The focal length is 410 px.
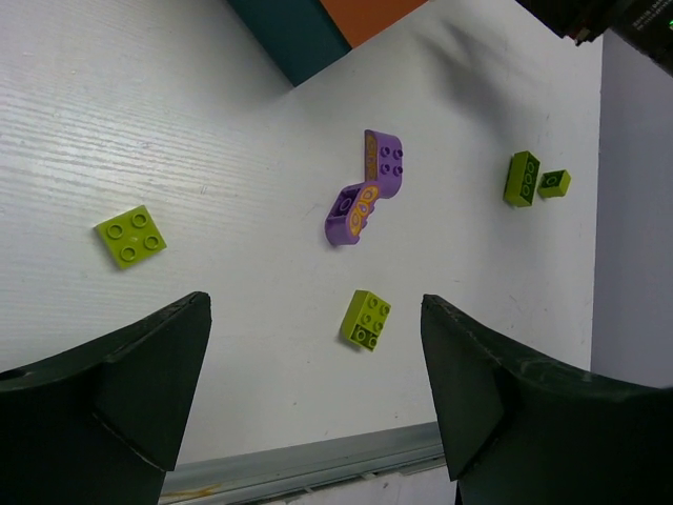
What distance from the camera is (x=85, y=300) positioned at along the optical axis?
26.5 cm

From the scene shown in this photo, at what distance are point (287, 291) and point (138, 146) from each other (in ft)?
0.517

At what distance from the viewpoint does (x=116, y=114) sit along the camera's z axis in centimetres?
27.5

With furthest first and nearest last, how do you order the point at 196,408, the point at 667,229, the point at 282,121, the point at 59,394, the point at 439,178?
the point at 667,229 > the point at 439,178 > the point at 282,121 > the point at 196,408 > the point at 59,394

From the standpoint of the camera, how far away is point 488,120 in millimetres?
509

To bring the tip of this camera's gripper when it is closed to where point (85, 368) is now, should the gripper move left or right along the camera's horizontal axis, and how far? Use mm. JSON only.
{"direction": "left", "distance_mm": 41}

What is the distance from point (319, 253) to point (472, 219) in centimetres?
22.2

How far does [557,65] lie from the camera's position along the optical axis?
1.996 ft

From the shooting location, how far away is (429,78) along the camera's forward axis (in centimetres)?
44.9

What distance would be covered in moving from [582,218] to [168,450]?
0.706m

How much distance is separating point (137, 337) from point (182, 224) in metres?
0.215

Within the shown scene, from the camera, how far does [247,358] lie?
328 mm

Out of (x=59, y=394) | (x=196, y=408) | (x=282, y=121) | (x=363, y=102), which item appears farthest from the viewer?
(x=363, y=102)

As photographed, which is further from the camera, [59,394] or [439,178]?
[439,178]

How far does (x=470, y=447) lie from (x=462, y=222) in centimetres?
41.1

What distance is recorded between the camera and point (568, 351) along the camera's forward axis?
62.1 centimetres

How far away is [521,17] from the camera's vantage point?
21.73 inches

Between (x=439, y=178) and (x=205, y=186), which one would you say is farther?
(x=439, y=178)

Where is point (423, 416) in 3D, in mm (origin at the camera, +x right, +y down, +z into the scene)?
(102, 171, 441)

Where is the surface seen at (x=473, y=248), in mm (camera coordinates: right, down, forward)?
(172, -9, 490)

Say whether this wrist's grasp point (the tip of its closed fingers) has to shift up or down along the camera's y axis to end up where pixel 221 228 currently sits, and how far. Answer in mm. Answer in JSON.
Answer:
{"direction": "up", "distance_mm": 38}

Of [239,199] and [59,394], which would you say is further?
[239,199]

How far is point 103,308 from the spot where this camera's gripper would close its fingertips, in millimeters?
189

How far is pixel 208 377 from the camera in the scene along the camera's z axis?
311 millimetres

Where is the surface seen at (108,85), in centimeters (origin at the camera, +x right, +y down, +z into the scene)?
(-14.7, -11.4, 27.3)

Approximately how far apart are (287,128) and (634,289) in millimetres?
647

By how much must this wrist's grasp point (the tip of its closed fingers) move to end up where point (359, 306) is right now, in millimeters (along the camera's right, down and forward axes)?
(33, 29, 225)
